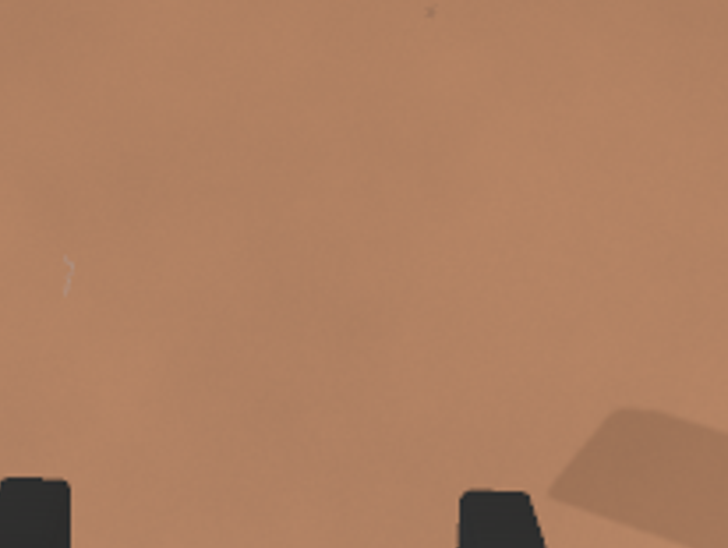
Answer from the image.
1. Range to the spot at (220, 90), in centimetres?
About 22.8 centimetres.
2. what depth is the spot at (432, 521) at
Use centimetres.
About 20.0 centimetres.
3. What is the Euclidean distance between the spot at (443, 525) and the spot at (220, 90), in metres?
About 0.073 metres.
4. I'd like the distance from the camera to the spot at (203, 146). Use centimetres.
About 22.4 centimetres.
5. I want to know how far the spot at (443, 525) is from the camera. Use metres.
About 0.199 metres.
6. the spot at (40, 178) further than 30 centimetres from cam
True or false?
False.
